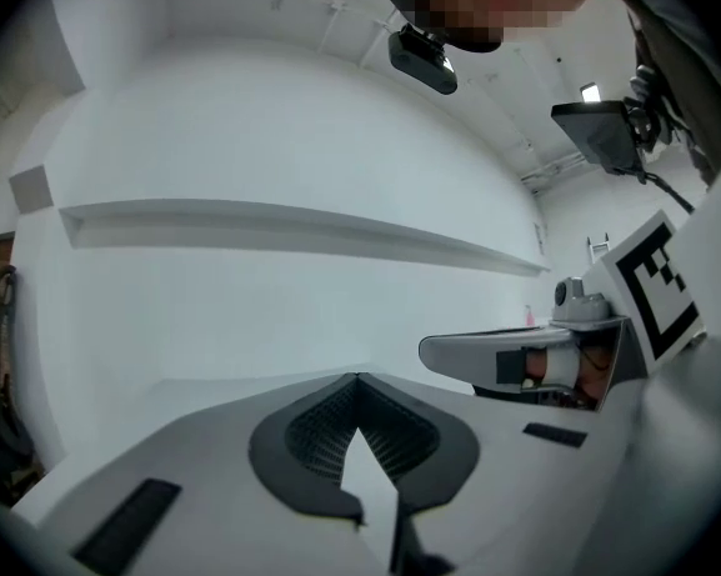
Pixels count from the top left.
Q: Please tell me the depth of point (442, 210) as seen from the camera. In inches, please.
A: 47.2 inches
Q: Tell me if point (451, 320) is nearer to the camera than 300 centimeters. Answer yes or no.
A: yes
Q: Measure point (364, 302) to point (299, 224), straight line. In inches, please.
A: 21.6 inches
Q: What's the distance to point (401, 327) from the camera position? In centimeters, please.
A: 114.4 centimeters
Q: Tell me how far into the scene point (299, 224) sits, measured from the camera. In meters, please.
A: 0.915 meters
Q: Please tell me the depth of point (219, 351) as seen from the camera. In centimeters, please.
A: 70.1 centimeters
